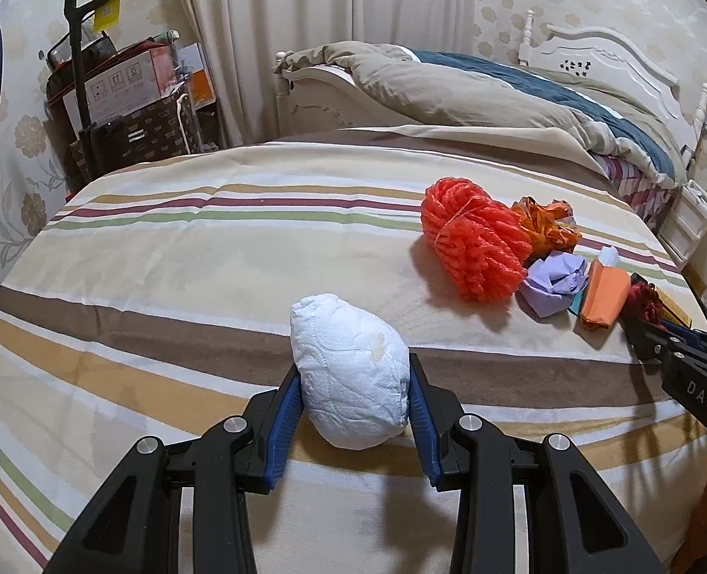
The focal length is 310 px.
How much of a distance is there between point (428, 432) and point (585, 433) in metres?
0.10

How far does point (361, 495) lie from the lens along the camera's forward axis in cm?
9.7

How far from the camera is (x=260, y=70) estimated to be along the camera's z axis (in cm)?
136.1

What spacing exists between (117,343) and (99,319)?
0.03 meters

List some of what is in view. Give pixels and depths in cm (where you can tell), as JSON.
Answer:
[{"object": "cart", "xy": [80, 65]}, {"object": "white crumpled wad", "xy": [350, 374], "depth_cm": 9.3}]

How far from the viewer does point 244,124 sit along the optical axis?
5.101 ft

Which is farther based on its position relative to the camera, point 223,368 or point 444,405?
point 223,368

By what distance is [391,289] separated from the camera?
167 mm

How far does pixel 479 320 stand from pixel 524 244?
4.9 centimetres

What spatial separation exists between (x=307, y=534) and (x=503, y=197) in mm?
277

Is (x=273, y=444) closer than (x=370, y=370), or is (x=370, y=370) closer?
(x=273, y=444)

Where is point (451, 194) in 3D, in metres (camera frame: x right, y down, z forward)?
(0.054, -0.052, 0.158)

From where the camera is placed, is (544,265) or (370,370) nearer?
(370,370)

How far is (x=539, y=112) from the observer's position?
0.35 metres

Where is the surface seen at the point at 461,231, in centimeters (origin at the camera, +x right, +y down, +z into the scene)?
(5.5, -2.9, 14.8)

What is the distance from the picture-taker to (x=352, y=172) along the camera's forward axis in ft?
0.85

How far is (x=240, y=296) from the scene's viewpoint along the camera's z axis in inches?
6.44

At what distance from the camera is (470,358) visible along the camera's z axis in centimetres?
13.8
